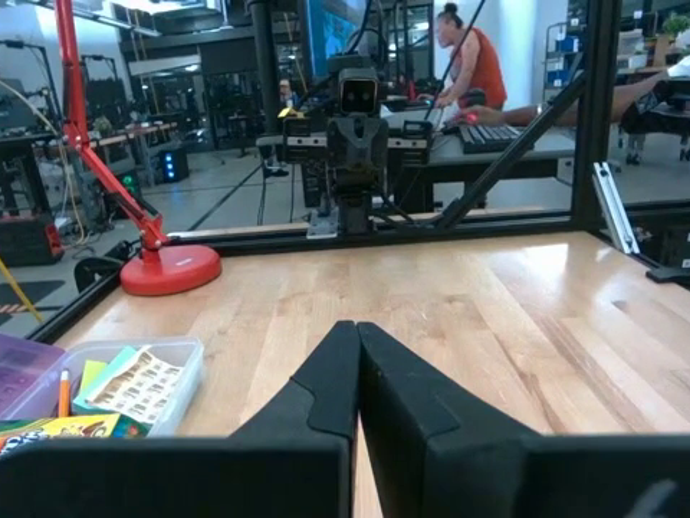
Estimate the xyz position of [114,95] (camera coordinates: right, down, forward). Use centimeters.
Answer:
(-235.0, -166.1, 458.0)

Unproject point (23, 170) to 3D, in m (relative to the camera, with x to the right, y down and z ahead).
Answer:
(-2.830, -0.780, 3.899)

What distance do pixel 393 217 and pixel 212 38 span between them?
475.1 centimetres

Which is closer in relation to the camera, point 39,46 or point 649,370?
point 649,370

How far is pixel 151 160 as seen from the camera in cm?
488.9

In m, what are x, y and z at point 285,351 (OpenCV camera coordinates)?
(-0.062, 0.095, 0.474)

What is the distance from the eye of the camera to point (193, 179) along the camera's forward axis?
516.0 cm

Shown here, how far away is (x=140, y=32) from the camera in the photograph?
4687 mm

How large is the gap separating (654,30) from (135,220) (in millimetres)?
5684

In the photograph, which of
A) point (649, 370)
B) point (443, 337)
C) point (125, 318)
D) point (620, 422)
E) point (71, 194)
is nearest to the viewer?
point (620, 422)

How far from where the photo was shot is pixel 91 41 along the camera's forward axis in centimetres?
452.0

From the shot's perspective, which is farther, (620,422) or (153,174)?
(153,174)

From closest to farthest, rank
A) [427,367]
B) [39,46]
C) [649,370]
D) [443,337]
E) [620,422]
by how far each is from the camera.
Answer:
1. [427,367]
2. [620,422]
3. [649,370]
4. [443,337]
5. [39,46]

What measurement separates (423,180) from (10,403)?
95.5cm

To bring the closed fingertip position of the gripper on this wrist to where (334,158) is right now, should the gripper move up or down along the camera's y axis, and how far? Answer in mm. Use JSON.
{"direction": "up", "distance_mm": 143}

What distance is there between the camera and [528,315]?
0.511 meters

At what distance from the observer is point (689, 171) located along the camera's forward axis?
4232 millimetres

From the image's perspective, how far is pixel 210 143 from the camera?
204.28 inches

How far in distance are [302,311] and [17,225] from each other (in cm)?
398.8

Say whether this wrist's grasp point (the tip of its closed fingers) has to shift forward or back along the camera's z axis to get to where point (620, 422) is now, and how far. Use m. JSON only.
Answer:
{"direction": "forward", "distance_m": 0.239}

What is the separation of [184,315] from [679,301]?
0.561 m

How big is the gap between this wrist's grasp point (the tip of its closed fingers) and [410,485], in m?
0.045

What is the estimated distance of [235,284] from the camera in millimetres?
662

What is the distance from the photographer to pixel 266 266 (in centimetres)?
71.8

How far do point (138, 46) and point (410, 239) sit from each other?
198.89 inches

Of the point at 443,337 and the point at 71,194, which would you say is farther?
the point at 71,194

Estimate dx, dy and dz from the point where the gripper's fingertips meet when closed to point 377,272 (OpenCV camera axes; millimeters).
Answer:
(41, -1, 553)
